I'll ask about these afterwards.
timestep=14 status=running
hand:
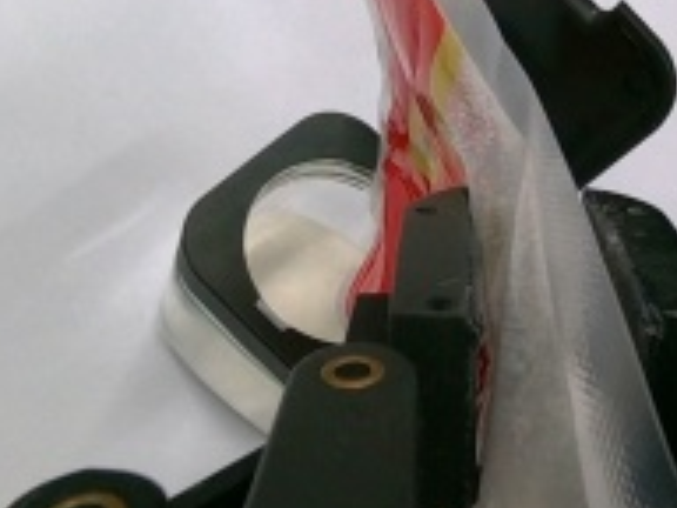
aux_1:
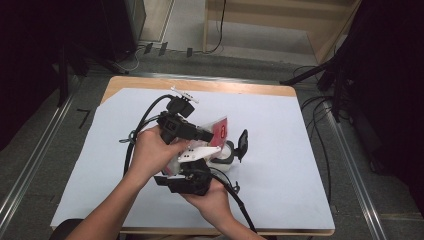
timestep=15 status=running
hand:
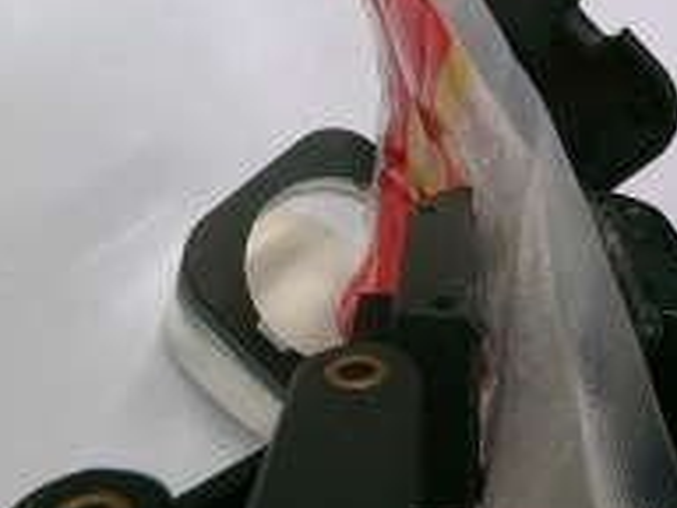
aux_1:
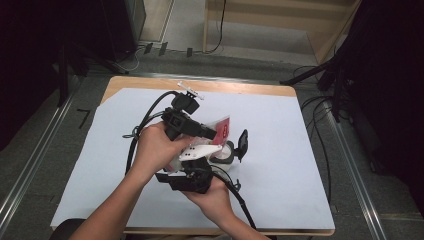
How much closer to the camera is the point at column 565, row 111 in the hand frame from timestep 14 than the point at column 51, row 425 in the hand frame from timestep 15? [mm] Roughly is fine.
75
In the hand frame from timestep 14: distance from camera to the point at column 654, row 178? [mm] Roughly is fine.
370
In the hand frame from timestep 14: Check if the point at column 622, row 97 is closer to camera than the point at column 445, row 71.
Nope
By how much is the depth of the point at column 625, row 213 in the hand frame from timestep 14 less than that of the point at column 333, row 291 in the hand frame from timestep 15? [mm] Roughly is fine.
205
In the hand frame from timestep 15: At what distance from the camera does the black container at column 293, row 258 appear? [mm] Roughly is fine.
309
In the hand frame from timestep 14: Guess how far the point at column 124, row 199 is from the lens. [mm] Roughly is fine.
296
